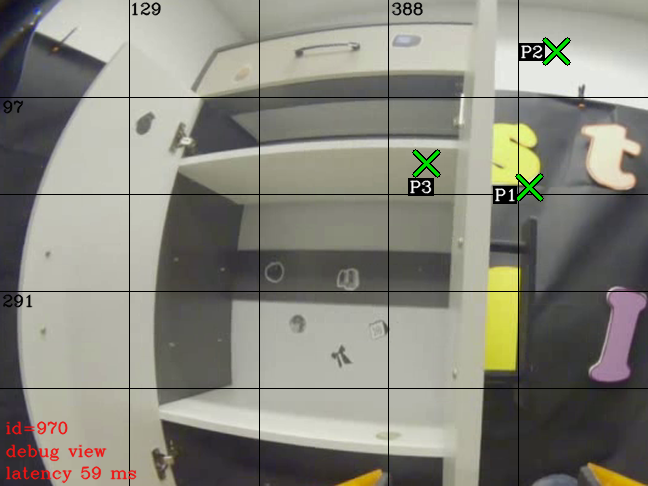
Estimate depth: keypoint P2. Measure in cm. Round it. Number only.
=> 113
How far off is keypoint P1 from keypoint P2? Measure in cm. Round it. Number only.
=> 75
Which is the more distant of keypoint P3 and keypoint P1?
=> keypoint P1
